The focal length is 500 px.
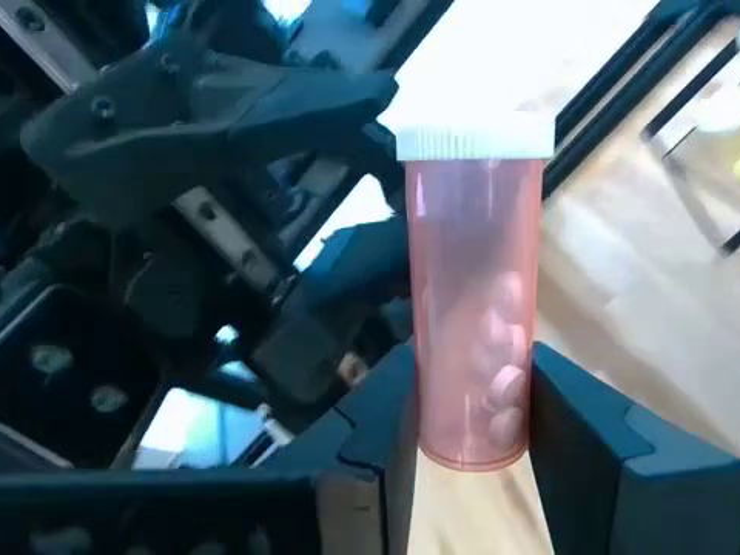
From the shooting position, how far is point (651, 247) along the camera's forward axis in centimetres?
46.9

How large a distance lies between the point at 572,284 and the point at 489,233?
1.581 feet

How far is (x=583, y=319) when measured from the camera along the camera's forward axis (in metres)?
0.494

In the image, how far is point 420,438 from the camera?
0.317 ft

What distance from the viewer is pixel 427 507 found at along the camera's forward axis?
54.2cm

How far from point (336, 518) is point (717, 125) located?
30.4 cm

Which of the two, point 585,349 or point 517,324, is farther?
point 585,349

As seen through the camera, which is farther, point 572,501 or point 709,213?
point 709,213

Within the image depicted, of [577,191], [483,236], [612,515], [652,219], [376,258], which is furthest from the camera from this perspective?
[577,191]

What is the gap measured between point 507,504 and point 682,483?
1.581 feet

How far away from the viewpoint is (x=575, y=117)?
61.5 centimetres

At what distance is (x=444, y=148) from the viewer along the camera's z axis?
82mm

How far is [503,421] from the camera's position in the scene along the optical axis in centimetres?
8.9

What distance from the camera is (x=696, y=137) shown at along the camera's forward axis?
1.042 feet

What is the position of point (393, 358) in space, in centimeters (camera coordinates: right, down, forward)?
(0.5, 1.6, 9.6)

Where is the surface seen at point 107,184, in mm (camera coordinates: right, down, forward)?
(-64, -23, 129)

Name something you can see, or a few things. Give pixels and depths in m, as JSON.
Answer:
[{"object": "pink pill bottle", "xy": [472, 293], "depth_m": 0.086}]

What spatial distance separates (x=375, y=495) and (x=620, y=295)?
48.6 centimetres
